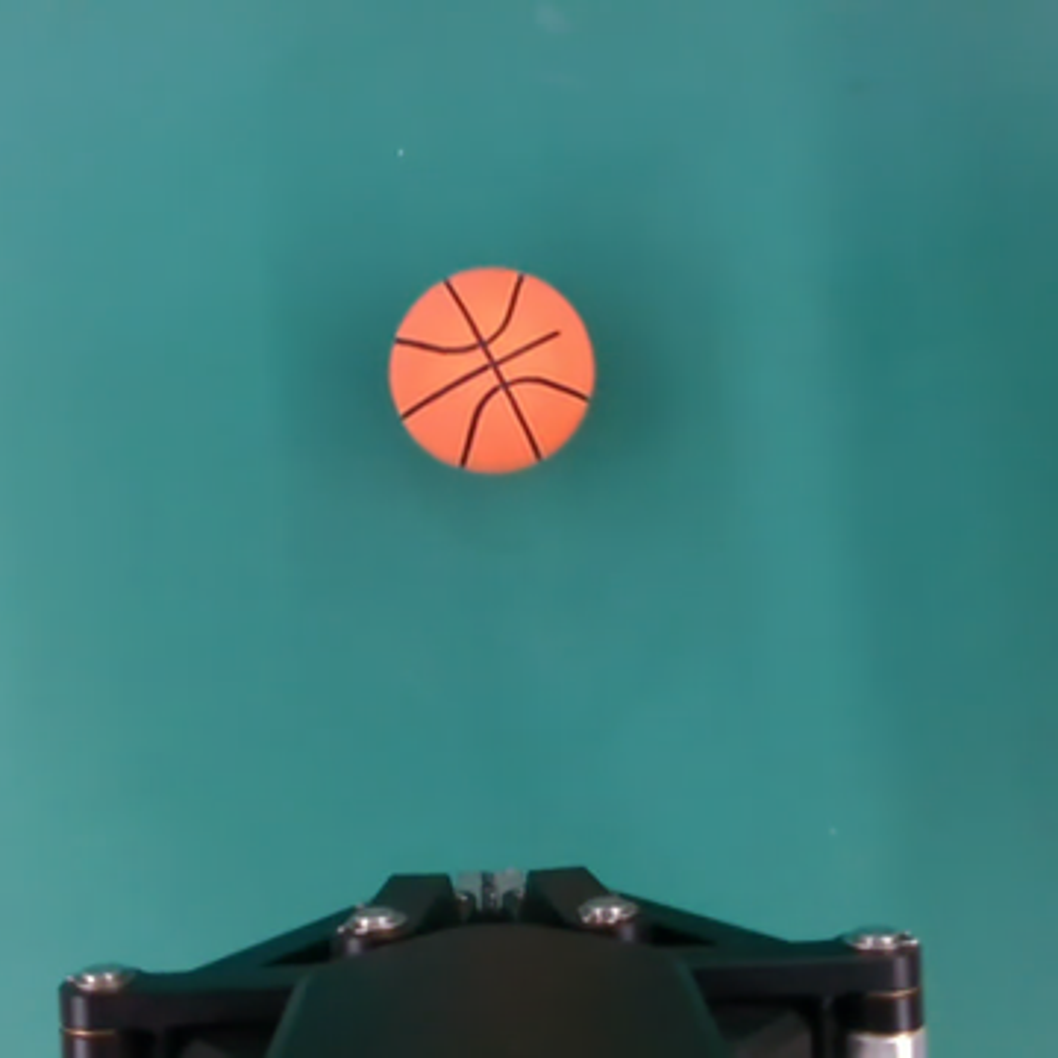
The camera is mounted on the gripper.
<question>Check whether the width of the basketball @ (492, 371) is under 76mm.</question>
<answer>yes</answer>
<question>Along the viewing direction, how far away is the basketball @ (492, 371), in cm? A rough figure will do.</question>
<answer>37</answer>
